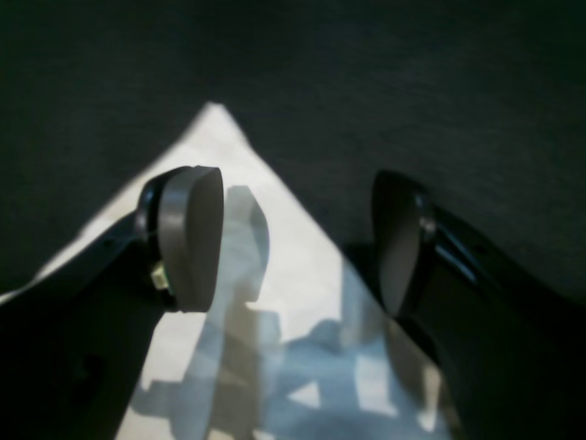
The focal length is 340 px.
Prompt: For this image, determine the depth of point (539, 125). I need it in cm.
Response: around 11.9 cm

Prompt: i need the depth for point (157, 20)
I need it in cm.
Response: around 15.0 cm

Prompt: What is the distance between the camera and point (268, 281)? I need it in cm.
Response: around 13.6 cm

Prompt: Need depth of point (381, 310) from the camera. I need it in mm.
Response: around 126 mm

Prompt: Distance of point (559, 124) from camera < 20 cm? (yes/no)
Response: yes

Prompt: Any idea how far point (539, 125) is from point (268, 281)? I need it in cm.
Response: around 11.6 cm

